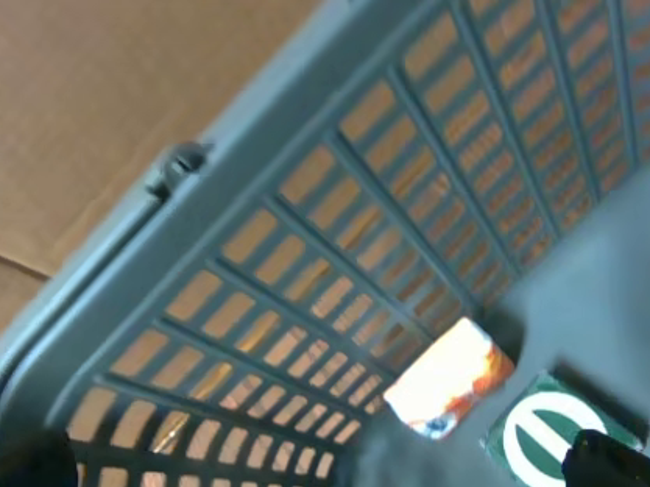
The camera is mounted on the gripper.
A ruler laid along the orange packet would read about 7 centimeters.
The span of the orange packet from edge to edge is 5 centimeters.
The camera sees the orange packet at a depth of 31 centimeters.
